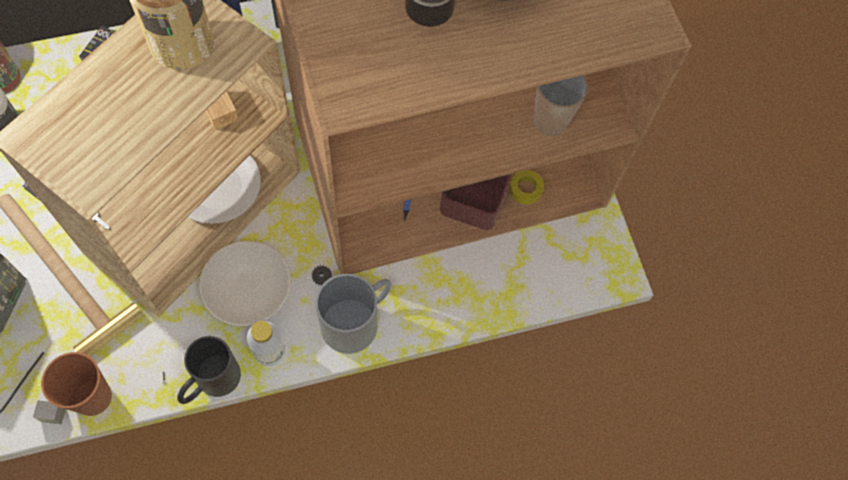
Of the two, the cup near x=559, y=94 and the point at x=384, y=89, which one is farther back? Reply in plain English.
I'd go with the cup near x=559, y=94.
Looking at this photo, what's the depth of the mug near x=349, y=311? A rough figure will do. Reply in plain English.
It's 1.4 m away.
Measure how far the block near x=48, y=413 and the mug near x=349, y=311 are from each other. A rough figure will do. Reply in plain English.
It comes to 0.5 m.
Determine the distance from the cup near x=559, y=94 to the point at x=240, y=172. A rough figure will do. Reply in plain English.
They're about 0.6 m apart.
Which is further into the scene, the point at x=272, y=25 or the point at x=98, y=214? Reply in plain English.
My answer is the point at x=272, y=25.
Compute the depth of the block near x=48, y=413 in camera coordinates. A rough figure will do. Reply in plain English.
It's 1.3 m away.
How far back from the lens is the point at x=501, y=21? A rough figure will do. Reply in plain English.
The point at x=501, y=21 sits about 1.1 m away.
